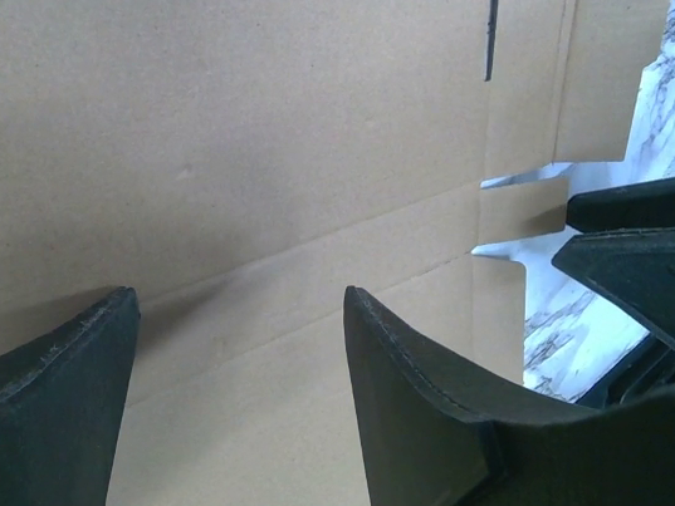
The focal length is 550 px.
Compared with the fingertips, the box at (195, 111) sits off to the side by 0.4 in left.
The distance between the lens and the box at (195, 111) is 5.8 in.
